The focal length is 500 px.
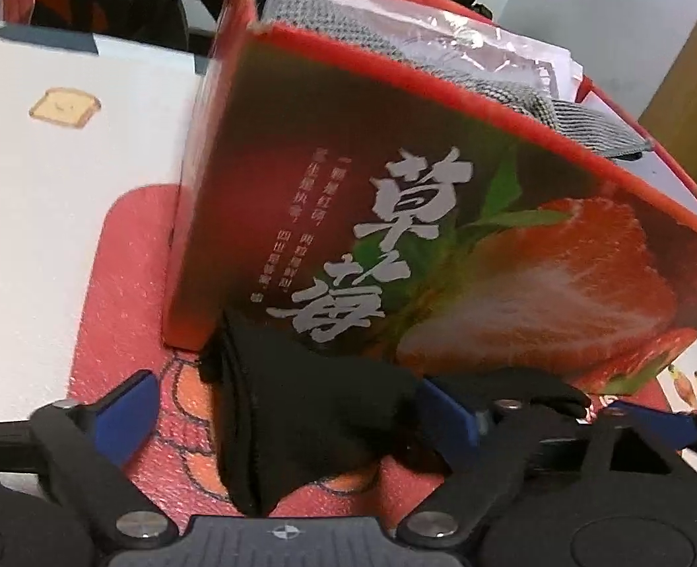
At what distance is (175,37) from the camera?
0.675 metres

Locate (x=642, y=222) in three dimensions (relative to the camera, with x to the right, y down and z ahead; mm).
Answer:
(114, -22, 165)

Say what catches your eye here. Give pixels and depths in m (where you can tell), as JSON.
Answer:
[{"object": "crumpled black sock", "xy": [296, 412], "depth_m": 0.155}, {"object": "red foam mat", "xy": [125, 293], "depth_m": 0.188}, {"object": "clear plastic packet", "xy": [482, 45]}]

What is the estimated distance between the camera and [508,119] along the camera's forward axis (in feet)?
0.418

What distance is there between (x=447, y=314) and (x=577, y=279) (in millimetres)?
56

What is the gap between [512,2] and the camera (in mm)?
960

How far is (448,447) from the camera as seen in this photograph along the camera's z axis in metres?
0.119

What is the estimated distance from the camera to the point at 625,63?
65.7 cm

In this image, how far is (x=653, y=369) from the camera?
10.56 inches

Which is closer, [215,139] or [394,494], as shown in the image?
[215,139]

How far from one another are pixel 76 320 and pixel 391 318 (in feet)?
0.395

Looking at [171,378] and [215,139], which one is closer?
[215,139]

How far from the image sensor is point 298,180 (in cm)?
13.2

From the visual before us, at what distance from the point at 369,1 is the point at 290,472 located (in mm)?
270

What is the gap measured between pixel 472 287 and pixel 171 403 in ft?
0.382

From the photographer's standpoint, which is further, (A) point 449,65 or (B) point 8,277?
(A) point 449,65

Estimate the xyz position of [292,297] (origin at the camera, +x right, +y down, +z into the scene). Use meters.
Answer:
(-0.019, 0.005, 0.166)

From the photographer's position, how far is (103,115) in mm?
263
